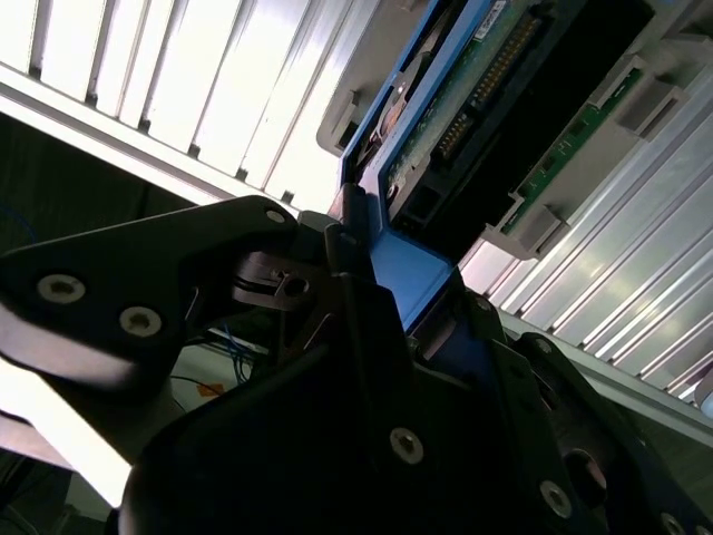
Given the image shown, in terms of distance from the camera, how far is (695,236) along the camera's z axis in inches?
14.46

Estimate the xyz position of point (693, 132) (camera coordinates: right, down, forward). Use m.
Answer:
(0.251, -0.099, 0.324)

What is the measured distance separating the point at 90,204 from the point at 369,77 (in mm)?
1234

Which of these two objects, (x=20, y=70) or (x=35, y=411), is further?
(x=20, y=70)

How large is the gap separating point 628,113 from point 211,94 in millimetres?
298

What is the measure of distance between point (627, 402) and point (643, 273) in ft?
0.55

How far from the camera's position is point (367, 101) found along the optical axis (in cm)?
31.0

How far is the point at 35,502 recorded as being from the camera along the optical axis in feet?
5.80

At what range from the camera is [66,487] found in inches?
68.75

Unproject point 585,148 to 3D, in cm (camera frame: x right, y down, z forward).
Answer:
(16.9, -8.6, 32.1)

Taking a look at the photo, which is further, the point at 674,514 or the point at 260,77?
the point at 260,77

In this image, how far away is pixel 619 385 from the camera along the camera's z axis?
45.6 cm

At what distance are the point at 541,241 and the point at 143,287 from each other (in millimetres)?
320

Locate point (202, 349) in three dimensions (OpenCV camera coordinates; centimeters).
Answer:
(-45.9, 25.1, 131.5)

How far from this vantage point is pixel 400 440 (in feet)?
0.22

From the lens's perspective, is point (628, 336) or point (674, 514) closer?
point (674, 514)

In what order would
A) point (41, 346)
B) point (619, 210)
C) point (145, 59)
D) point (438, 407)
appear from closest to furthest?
point (41, 346) < point (438, 407) < point (145, 59) < point (619, 210)

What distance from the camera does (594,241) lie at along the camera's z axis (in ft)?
1.22

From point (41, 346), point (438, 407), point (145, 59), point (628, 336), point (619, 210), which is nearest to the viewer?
point (41, 346)

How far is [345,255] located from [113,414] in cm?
6.0

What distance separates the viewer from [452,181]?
0.13 meters

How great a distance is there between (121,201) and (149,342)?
53.52 inches

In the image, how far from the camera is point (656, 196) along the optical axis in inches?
13.78
